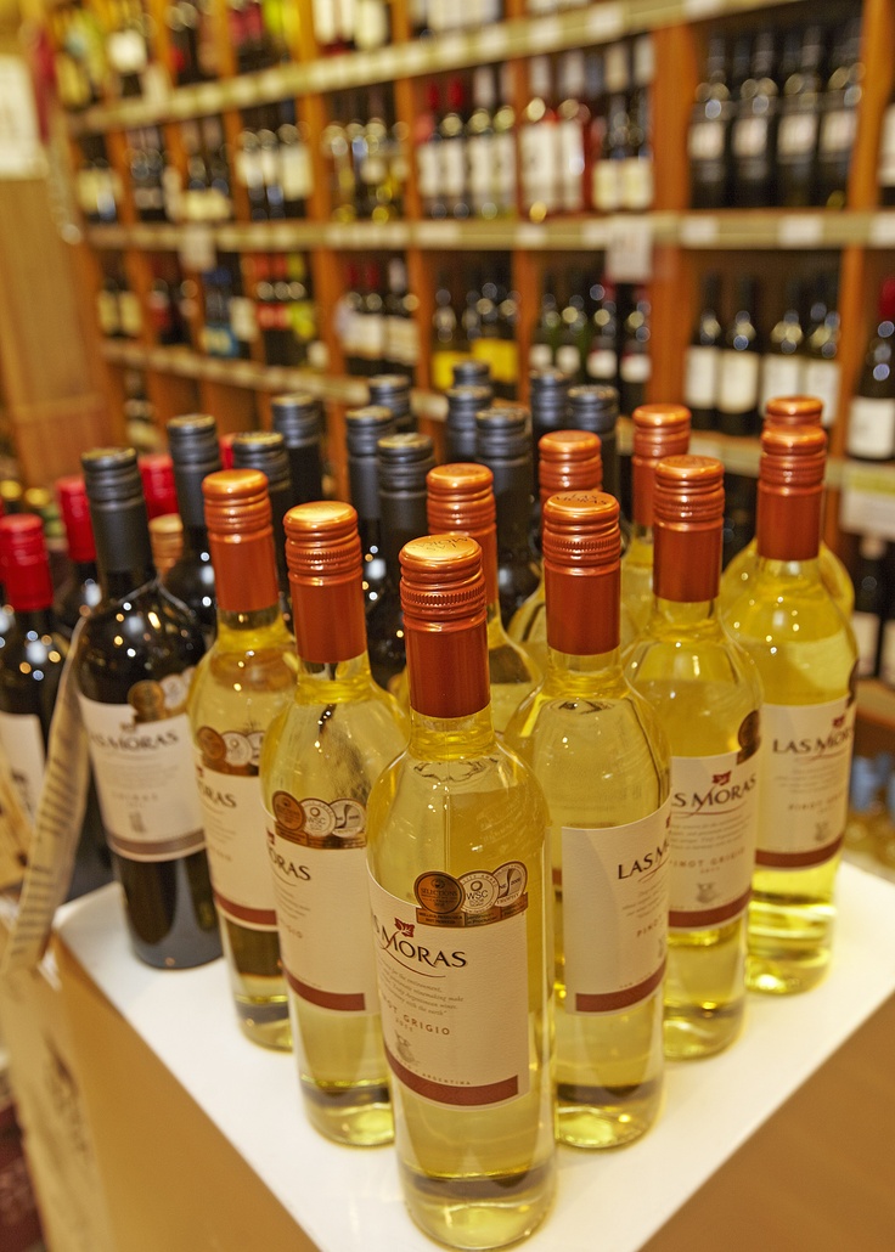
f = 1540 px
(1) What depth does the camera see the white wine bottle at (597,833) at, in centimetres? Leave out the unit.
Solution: 71.3
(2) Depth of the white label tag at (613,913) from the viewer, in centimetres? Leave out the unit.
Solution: 72.8
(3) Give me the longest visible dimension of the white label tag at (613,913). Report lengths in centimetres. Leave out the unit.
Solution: 9.0
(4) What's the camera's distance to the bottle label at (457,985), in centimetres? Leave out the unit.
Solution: 68.0
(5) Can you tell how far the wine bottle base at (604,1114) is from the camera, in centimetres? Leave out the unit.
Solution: 78.2
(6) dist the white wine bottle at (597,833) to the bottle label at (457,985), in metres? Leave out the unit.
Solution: 0.096
